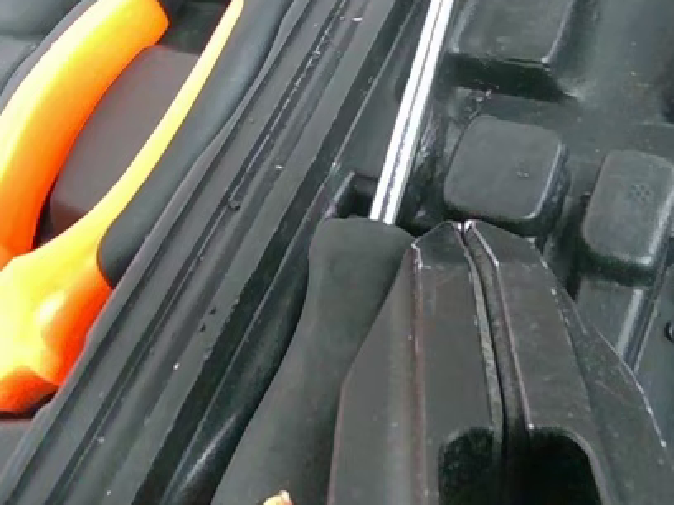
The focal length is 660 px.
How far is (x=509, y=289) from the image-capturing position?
7.4 cm

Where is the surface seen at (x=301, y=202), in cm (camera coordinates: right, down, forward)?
(-0.5, -0.8, 10.3)

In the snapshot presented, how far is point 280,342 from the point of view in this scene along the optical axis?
10.1 cm

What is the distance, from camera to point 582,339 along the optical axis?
6.9 cm

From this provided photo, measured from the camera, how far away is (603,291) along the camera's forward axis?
0.092 metres

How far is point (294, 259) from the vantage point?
0.104 m

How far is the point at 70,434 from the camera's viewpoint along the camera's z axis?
93mm

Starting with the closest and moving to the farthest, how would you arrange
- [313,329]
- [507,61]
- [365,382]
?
1. [365,382]
2. [313,329]
3. [507,61]

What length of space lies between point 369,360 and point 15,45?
11.9 centimetres

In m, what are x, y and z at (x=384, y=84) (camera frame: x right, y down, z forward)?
(0.009, -0.030, 0.117)

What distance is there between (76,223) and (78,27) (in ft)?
0.158

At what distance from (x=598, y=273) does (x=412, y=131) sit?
1.53 inches

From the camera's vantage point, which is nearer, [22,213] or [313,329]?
[313,329]

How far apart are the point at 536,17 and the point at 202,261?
3.00 inches

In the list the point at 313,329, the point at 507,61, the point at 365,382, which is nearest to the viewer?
the point at 365,382

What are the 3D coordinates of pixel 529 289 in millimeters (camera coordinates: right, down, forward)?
(23, 5, 75)

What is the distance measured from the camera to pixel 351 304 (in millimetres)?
89

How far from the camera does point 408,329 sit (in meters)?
0.071

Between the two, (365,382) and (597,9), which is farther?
(597,9)

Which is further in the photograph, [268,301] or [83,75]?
[83,75]

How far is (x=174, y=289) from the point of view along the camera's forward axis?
0.326 ft

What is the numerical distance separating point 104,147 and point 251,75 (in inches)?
1.37

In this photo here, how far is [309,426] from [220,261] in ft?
0.104
